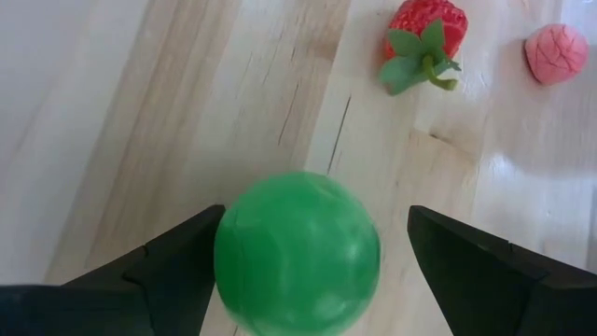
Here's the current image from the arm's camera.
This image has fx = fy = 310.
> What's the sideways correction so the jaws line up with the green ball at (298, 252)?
That's 10 mm left.
